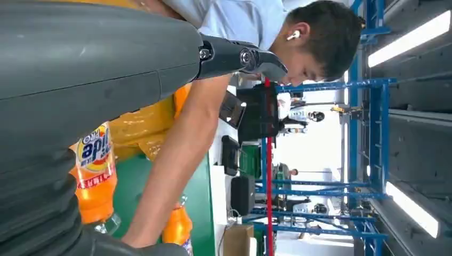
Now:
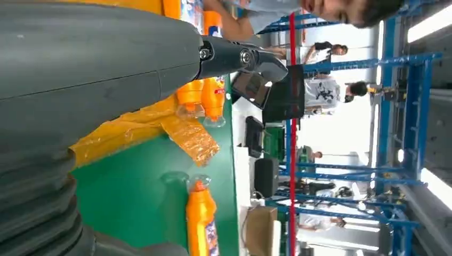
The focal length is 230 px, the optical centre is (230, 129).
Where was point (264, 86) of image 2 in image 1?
[239, 107]
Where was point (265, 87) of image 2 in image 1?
[240, 107]
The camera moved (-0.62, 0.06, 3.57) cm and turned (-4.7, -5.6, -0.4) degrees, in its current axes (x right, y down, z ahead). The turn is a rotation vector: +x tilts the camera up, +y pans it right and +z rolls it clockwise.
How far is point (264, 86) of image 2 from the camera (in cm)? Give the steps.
In image 1: (239, 107)
Lens distortion: small
Corrected for the turn = (239, 107) rotated by (4.7, 5.6, 0.4) degrees = (262, 88)
Shift in x = 262 - 264 = -2 px, too small to triangulate
Depth by eye: about 100.1 cm
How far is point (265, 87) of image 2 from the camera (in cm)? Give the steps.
In image 1: (240, 107)
Lens distortion: small
Corrected for the turn = (240, 107) rotated by (4.7, 5.6, 0.4) degrees = (263, 88)
Shift in x = 263 - 265 = -2 px, too small to triangulate
Depth by eye: about 100.5 cm
